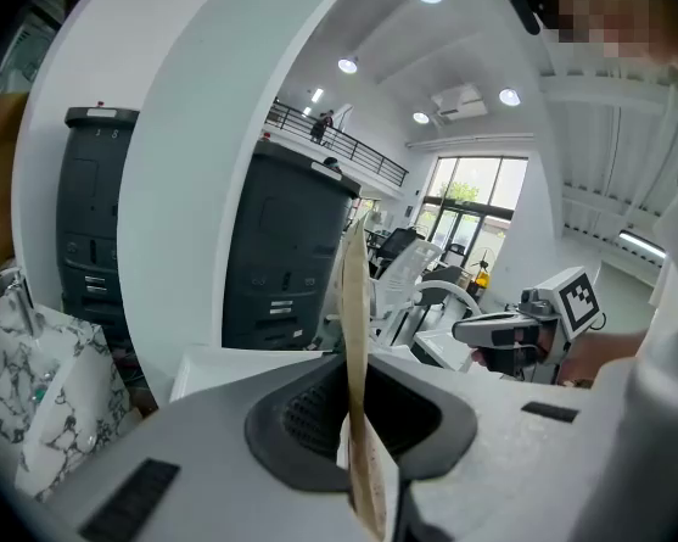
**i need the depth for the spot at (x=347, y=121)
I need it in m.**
4.747 meters.

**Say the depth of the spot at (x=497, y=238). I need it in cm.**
396.8 centimeters.

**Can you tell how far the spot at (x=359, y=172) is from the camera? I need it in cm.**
574.6 centimeters.

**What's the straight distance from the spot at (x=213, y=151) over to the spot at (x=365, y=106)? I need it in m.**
6.703 meters.

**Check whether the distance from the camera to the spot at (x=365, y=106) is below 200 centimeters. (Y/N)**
N.

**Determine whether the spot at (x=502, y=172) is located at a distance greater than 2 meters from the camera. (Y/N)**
Y.

